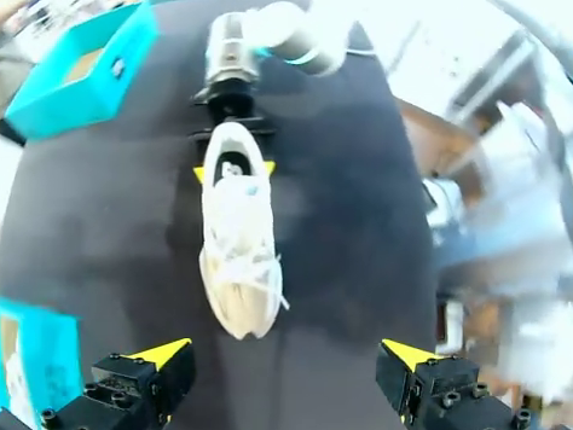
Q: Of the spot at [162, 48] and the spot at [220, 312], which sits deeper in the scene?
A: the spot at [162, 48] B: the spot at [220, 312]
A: A
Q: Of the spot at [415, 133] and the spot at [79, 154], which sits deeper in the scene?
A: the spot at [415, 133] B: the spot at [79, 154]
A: A
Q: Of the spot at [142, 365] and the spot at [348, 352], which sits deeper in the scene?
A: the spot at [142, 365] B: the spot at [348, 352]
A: B
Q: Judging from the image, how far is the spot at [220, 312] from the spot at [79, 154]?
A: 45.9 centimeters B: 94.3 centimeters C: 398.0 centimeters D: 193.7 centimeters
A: A
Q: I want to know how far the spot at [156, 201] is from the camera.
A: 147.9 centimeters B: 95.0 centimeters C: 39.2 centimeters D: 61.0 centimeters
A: C
